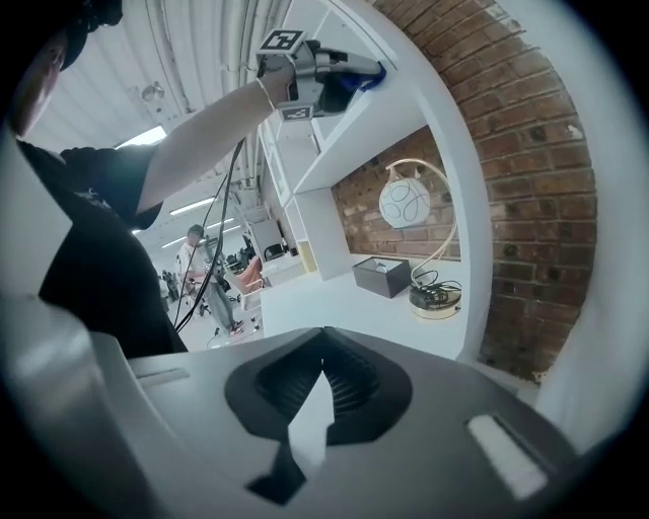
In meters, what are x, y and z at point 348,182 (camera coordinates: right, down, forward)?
(0.131, -0.417, 0.819)

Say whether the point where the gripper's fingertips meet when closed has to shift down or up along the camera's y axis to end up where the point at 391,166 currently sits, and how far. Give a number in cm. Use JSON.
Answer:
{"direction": "up", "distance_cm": 28.8}

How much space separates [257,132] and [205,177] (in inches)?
80.91

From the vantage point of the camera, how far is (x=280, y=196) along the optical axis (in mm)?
978

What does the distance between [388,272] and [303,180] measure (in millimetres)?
492

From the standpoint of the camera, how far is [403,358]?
64 millimetres

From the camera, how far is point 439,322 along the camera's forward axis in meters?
0.320

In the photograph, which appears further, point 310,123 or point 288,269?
point 288,269

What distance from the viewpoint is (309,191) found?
2.630 feet

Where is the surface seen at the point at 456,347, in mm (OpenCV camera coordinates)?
(279, 194, 237)

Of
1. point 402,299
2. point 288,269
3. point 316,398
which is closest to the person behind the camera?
point 316,398

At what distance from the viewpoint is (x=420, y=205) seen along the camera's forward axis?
0.314 meters

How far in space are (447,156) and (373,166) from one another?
533 millimetres

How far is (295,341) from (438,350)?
348mm

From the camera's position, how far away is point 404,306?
0.436 m

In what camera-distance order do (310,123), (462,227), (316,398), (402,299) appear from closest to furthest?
1. (462,227)
2. (316,398)
3. (402,299)
4. (310,123)

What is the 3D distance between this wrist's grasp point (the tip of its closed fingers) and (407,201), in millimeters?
338

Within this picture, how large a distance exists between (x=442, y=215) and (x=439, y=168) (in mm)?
158

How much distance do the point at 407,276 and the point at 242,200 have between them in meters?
4.263

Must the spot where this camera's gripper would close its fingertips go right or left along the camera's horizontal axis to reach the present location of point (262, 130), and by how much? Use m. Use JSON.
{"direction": "left", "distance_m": 0.430}

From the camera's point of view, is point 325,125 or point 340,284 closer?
point 325,125

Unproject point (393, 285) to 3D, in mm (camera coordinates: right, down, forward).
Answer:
(235, 100, 494)

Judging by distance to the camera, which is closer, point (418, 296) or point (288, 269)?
point (418, 296)

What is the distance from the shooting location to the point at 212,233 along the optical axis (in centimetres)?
376.0

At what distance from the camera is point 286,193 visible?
81.4cm

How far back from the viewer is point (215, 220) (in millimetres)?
3652

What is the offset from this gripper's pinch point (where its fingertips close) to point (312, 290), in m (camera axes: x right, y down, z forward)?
(-0.058, 0.127, 0.687)
